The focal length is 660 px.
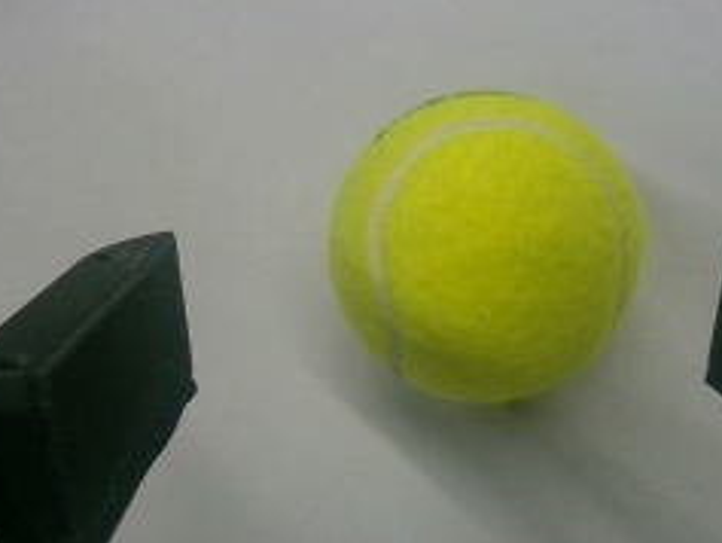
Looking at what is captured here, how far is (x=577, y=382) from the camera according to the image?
15.5cm

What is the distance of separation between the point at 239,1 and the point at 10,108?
0.321 ft

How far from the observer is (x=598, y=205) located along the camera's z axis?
0.114 metres

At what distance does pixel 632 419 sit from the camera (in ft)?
0.483

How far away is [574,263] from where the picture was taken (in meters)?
0.112

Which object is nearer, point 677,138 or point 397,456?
point 397,456

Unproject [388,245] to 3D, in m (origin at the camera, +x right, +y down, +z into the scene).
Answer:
(0.005, -0.005, 0.118)

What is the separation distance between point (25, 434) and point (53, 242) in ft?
0.567

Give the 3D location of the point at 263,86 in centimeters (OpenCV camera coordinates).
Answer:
(-3.4, -6.4, 23.4)

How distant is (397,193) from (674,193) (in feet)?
0.310

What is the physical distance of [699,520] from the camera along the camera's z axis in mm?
134

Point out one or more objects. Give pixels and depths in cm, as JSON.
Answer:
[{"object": "tennis ball", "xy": [488, 245], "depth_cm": 11.0}]

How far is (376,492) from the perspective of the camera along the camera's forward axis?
0.508ft

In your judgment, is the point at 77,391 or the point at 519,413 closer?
the point at 77,391

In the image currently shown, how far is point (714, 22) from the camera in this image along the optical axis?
0.197m

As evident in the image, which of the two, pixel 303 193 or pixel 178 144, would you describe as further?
pixel 178 144

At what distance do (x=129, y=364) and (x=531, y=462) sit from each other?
100mm

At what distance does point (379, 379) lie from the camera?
16.9 cm
